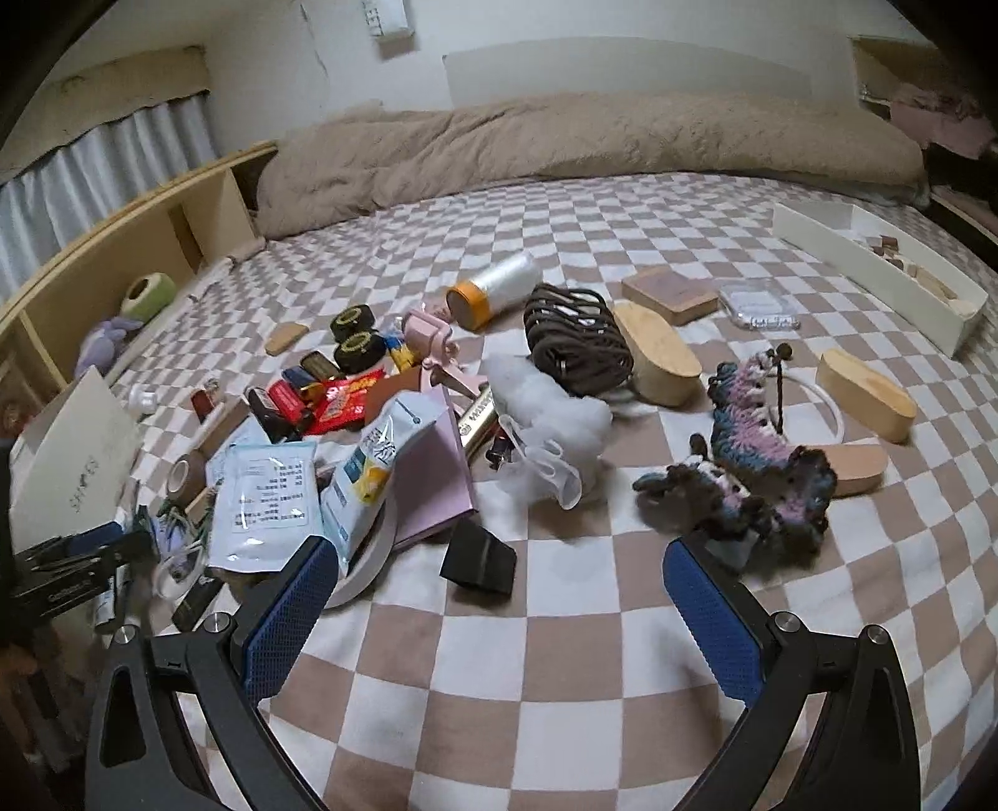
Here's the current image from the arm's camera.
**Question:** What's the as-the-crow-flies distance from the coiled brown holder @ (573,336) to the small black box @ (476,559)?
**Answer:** It's about 12.3 centimetres.

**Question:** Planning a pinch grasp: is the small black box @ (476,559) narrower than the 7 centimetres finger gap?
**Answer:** Yes.

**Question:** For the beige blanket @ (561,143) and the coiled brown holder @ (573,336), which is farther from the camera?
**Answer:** The beige blanket.

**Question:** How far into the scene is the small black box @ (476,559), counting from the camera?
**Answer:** 15.5 centimetres from the camera.

